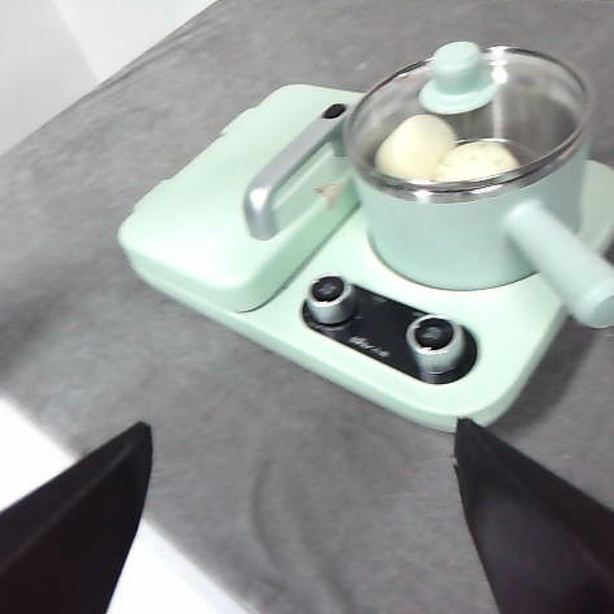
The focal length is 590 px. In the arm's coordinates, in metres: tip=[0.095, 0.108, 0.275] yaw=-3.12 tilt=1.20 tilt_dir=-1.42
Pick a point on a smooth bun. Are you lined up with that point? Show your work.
Smooth bun: at (416, 145)
Where the gripper would land if it went straight down: below the image
Error right in the image ≈ 0.046 m
Error up in the image ≈ 0.315 m
Image right, in the arm's axes = (cos(yaw), sin(yaw)) = (cos(-3.12), sin(-3.12)) = (-1.000, -0.022)
Image up, in the arm's axes = (-sin(yaw), cos(yaw)) = (0.022, -1.000)
Move = error right × image right + error up × image up = 0.046 × (-1.000, -0.022) + 0.315 × (0.022, -1.000) = (-0.039, -0.316) m
Goal = tip + move = (0.095, 0.108) + (-0.039, -0.316) = (0.056, -0.208) m
Distance to move = √((-0.039)² + (-0.316)²) = 0.318 m
Lined up (within 0.02 m)? 0.318 ≥ 0.02, so no
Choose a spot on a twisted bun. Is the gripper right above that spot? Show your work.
Twisted bun: at (477, 158)
Where the gripper would land if it went straight down: below the image
Error right in the image ≈ 0.082 m
Error up in the image ≈ 0.284 m
Image right, in the arm's axes = (cos(yaw), sin(yaw)) = (cos(-3.12), sin(-3.12)) = (-1.000, -0.022)
Image up, in the arm's axes = (-sin(yaw), cos(yaw)) = (0.022, -1.000)
Move = error right × image right + error up × image up = 0.082 × (-1.000, -0.022) + 0.284 × (0.022, -1.000) = (-0.076, -0.286) m
Goal = tip + move = (0.095, 0.108) + (-0.076, -0.286) = (0.019, -0.178) m
Distance to move = √((-0.076)² + (-0.286)²) = 0.296 m
Lined up (within 0.02 m)? 0.296 ≥ 0.02, so no
